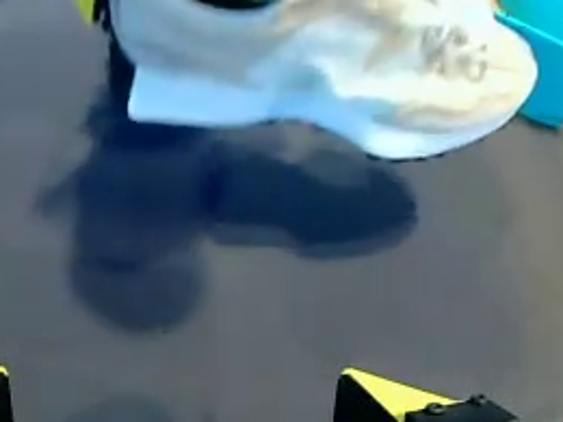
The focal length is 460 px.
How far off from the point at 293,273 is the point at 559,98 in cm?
47.4

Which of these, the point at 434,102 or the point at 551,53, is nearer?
the point at 434,102

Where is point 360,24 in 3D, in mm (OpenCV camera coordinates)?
(45, -96, 223)

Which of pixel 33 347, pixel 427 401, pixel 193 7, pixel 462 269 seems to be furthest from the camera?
pixel 462 269

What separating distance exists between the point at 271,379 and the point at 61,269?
0.185 metres

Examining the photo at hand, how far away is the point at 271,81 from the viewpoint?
243 mm

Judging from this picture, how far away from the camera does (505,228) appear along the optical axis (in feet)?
1.573

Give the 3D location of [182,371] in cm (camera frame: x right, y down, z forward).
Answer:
(-6.9, 11.9, 31.7)

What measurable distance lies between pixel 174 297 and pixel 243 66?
0.189 m

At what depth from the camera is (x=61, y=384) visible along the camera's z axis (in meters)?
0.284

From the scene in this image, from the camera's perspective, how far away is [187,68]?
0.236m

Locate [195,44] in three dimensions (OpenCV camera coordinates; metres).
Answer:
(-0.041, -0.086, 0.220)

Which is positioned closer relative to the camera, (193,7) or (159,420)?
(193,7)

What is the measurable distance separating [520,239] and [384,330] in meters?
0.227

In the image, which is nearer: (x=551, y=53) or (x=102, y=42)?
(x=102, y=42)

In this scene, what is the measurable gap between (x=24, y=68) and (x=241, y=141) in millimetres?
236

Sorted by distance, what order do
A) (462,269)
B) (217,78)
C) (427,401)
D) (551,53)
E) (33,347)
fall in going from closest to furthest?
1. (427,401)
2. (217,78)
3. (33,347)
4. (462,269)
5. (551,53)

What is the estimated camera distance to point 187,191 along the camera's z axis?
384mm

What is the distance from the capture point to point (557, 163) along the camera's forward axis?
574mm

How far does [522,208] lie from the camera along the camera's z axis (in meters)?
0.504

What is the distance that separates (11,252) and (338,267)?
274 mm

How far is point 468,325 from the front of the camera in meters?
0.408

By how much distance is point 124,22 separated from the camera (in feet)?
0.702
